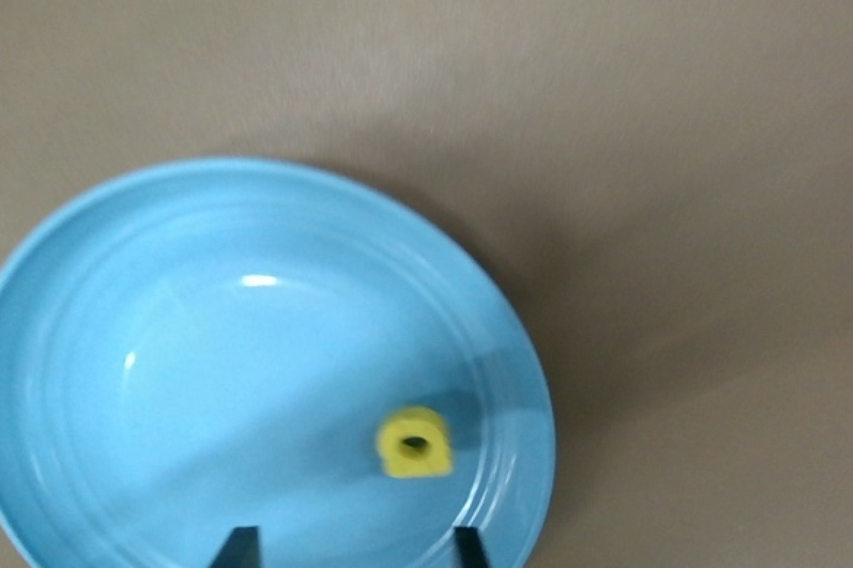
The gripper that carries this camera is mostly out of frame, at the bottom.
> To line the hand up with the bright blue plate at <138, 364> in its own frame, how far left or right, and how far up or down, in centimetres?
Left 8.0 centimetres, then up 5.0 centimetres
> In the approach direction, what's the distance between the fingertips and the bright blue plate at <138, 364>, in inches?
1.6 inches
